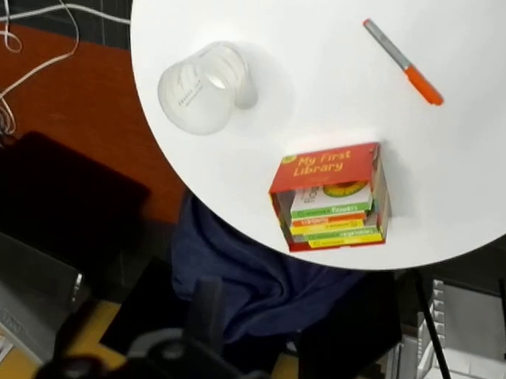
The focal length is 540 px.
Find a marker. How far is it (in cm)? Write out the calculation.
Position in the image: (414, 74)
Edges: (363, 21), (440, 105)
Size in pixels = sqrt((440 - 363)^2 + (105 - 21)^2) = 114 px
True size ≈ 13.9 cm
Distance from the camera = focal length * true size / size in pixels = 540 * 13.9 / 114 = 65.8 cm
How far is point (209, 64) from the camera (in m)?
0.615
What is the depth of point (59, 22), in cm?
157.5
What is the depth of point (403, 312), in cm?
164.1
